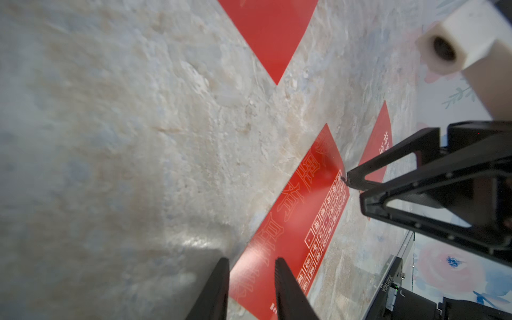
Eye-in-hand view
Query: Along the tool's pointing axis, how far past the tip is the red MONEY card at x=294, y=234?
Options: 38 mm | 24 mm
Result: 38 mm
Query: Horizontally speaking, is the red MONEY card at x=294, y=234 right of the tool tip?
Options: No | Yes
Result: Yes
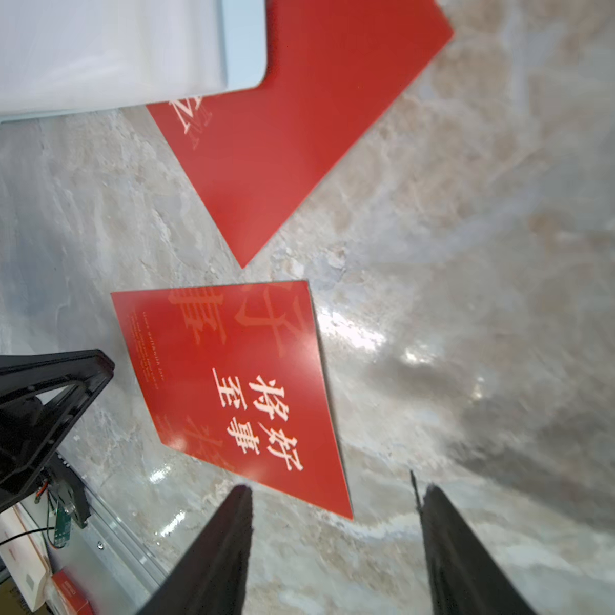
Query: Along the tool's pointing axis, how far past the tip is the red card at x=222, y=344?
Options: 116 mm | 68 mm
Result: 68 mm
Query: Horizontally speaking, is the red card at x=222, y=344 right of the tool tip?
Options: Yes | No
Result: No
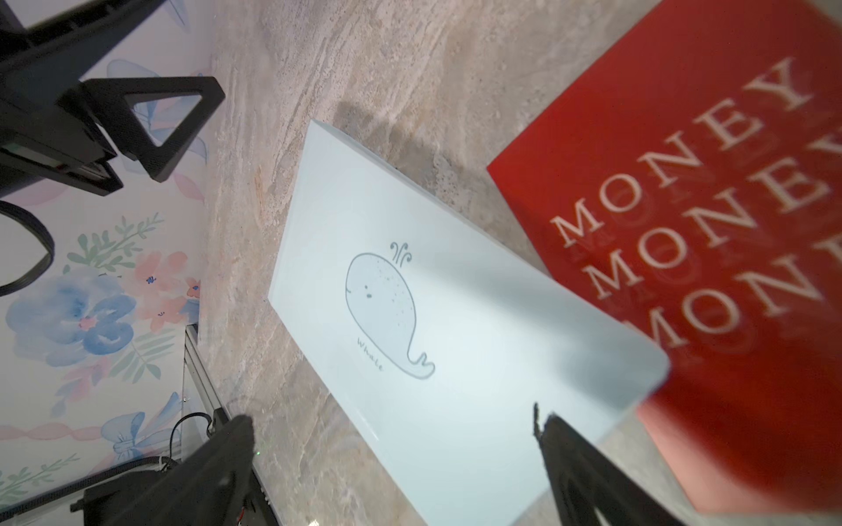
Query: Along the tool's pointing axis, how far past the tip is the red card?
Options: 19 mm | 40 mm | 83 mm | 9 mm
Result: 40 mm
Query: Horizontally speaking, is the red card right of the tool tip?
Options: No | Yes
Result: Yes
